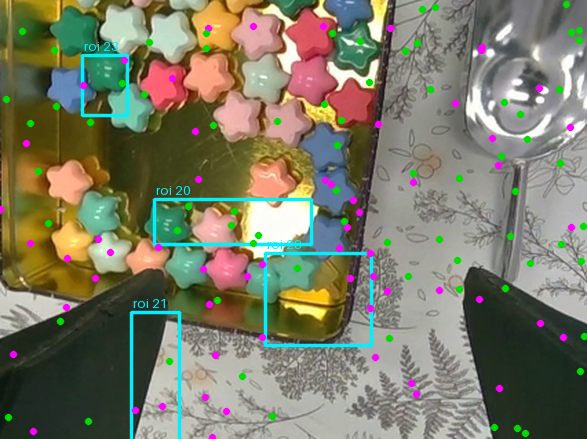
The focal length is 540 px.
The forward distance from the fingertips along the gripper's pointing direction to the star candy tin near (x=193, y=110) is 14.2cm.
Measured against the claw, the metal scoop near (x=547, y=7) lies right.
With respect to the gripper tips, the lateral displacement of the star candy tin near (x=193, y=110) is 6.6cm to the left.
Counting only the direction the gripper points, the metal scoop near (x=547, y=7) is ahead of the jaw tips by 11.3cm.
